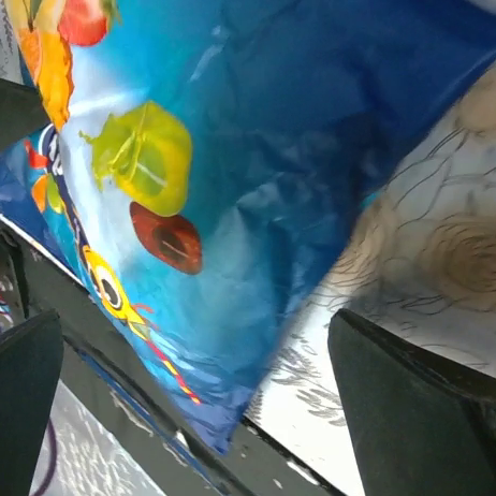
am i left of the bag at (242, 110)
Reply YES or NO.
YES.
what's the forward distance to the bag at (242, 110) from the fingertips along the gripper's pointing direction
Use a full sentence.
In the pointing direction, the distance still to close between the jaws and the bag at (242, 110) is 0.7 inches.
